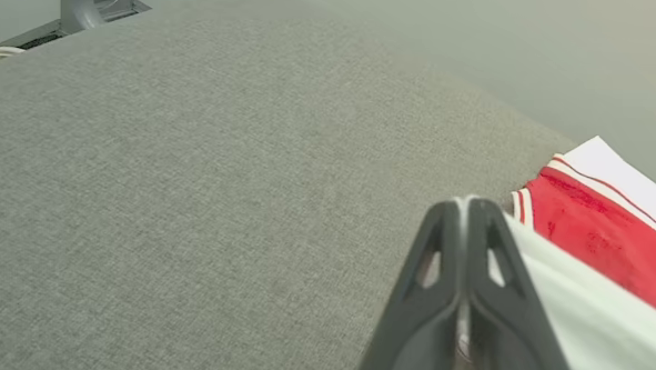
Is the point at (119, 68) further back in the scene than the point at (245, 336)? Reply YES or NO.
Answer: YES
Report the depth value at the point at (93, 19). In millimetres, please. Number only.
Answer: 877
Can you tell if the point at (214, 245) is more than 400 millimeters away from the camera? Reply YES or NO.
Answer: NO
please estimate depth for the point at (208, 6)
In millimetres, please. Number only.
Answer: 478
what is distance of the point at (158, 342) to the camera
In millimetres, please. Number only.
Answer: 230
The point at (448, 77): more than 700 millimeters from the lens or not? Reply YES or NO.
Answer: NO
